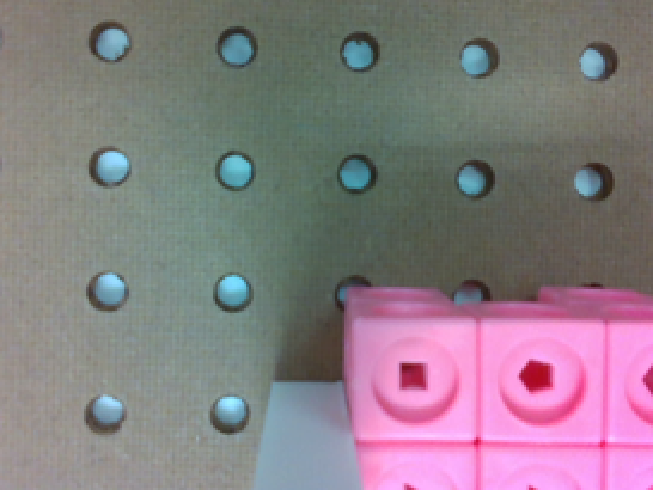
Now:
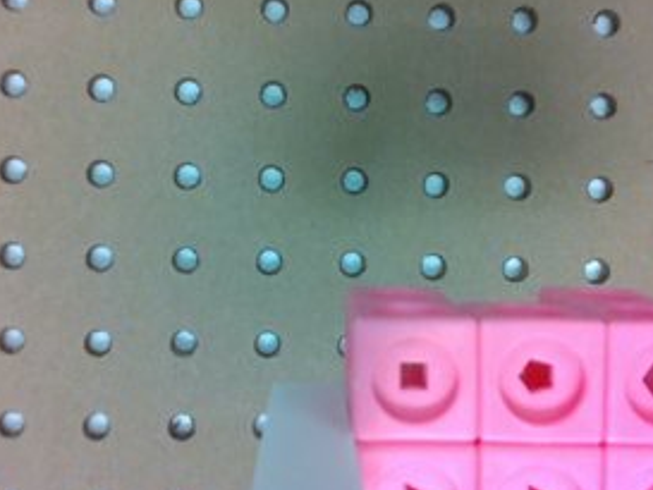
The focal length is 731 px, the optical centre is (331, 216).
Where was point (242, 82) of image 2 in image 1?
[191, 28]
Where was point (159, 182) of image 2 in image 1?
[67, 177]
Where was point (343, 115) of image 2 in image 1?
[340, 78]
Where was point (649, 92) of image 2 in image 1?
out of view
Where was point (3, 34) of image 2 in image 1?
out of view
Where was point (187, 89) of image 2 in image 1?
[110, 39]
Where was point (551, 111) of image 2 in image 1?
[641, 72]
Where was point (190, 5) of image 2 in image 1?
out of view
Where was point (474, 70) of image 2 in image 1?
[531, 12]
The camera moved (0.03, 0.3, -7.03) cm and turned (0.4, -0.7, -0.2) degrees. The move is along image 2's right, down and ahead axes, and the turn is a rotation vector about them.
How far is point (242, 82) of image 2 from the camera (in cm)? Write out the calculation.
In image 1: (191, 28)
Lens distortion: small
Corrected for the turn = (191, 28) rotated by (-0.4, 0.7, 0.2) degrees = (201, 33)
Shift in y = 33 - 82 = -49 px
Pixels from centre = 33 - 216 = -183 px
Depth = (focal length × move down - pixels from centre × move ahead) / shift = (731 × 0.3 - (-183) × (-7.03)) / (-49) = (219.3 - 1286.49) / (-49) = -1067.19 / (-49) = 21.8 cm
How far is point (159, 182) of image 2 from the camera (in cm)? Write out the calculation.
In image 1: (67, 177)
Lens distortion: small
Corrected for the turn = (67, 177) rotated by (-0.4, 0.7, 0.2) degrees = (77, 181)
Shift in x = 77 - 159 = -82 px
Pixels from centre = 77 - 331 = -254 px
Depth = (focal length × move right - pixels from centre × move ahead) / shift = (731 × 0.03 - (-254) × (-7.03)) / (-82) = (21.93 - 1785.62) / (-82) = -1763.69 / (-82) = 21.5 cm
